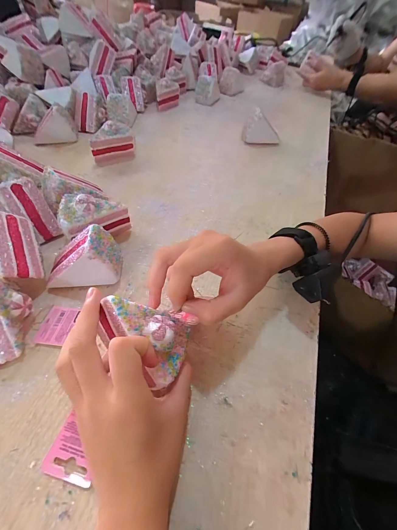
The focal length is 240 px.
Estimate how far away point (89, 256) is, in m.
0.266
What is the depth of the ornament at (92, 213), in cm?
34.4
